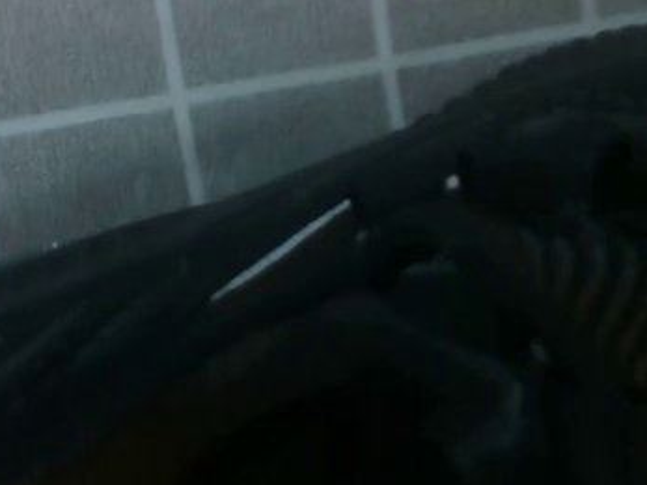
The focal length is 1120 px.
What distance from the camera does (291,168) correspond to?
20.4 centimetres

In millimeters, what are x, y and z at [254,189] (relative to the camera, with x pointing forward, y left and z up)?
(200, 12, 10)

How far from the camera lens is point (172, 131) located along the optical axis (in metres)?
0.201

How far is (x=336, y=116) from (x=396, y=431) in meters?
0.077

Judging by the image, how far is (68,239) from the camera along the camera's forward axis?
7.74 inches

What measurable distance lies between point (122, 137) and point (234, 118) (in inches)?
0.80

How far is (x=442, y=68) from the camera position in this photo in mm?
209

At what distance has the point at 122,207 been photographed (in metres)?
0.199

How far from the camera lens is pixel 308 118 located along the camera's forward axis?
0.205 meters

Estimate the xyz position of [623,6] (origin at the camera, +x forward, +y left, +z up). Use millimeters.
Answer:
(215, -55, 43)

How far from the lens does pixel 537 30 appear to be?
21.2cm

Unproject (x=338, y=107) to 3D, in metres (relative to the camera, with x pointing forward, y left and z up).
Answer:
(0.206, -0.003, 0.024)

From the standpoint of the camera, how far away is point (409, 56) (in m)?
0.208

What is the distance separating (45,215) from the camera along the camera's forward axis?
19.7cm
